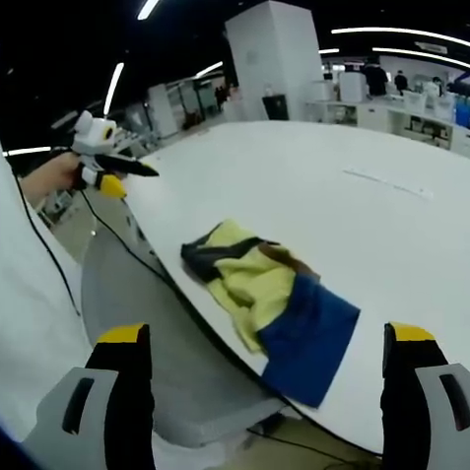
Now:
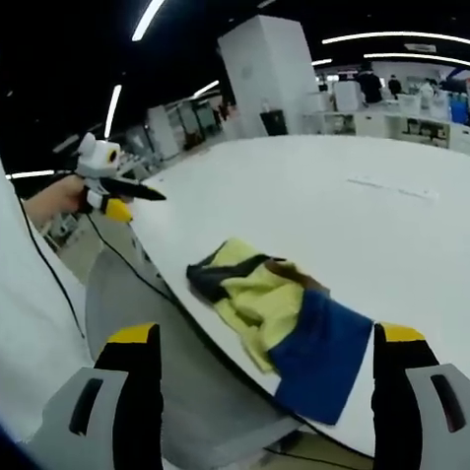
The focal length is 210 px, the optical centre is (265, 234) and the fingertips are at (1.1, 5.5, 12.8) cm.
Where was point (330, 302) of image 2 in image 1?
[321, 289]
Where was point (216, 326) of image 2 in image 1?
[208, 306]
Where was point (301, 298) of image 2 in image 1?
[292, 282]
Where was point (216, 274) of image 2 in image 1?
[210, 254]
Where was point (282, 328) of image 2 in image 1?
[272, 310]
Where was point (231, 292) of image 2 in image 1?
[223, 272]
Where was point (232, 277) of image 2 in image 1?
[225, 258]
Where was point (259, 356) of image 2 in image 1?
[249, 336]
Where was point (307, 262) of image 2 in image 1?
[300, 248]
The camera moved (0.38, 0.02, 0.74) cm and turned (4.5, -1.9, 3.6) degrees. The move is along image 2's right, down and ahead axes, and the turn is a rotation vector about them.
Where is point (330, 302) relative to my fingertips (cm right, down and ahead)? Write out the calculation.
In image 1: (321, 289)
Lens distortion: small
Without the rotation = (321, 289) rotated by (-4.5, 1.9, -3.6) degrees = (334, 304)
Shift in x = 334 - 330 = 4 px, too small to triangulate
Depth by eye: about 26.0 cm
Right of the camera: about 8.7 cm
Down from the camera: about 9.1 cm
From the fingertips = (right, down, depth) - fingertips = (8.7, 9.1, 26.0) - (1.1, 5.5, 12.8) = (7.6, 3.6, 13.2) cm
Between the fingers? no
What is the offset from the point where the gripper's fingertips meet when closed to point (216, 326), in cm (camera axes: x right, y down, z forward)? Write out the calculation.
In image 1: (208, 306)
Lens distortion: too large to triangulate
Depth by eye: about 31.3 cm
Right of the camera: about -8.0 cm
Down from the camera: about 15.0 cm
From the fingertips = (right, down, depth) - fingertips = (-8.0, 15.0, 31.3) - (1.1, 5.5, 12.8) = (-9.1, 9.5, 18.5) cm
Between the fingers? no
